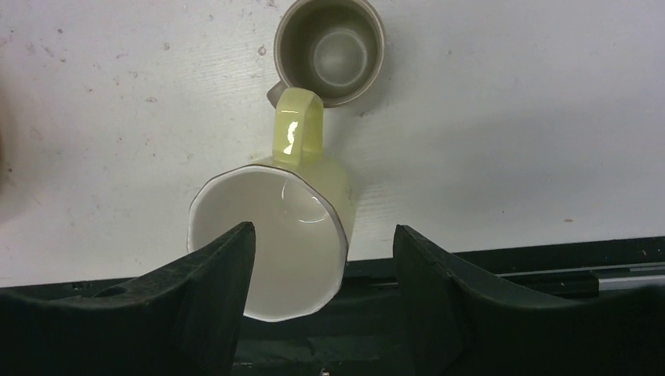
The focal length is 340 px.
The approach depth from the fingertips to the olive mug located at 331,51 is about 5.8 in.
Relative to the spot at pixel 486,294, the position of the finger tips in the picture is higher.
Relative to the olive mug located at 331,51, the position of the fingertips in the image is lower.
